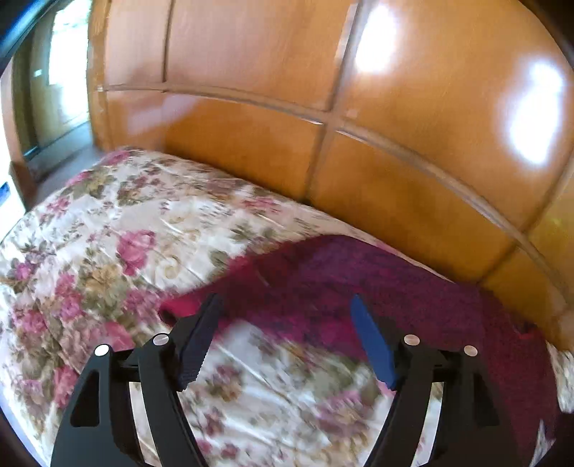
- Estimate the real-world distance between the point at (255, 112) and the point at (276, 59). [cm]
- Roughly 9 centimetres
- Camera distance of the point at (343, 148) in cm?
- Roughly 29 centimetres
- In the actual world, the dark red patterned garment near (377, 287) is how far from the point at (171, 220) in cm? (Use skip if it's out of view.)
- Roughly 27 centimetres
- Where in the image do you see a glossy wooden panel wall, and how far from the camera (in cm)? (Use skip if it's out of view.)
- (359, 144), 28 centimetres
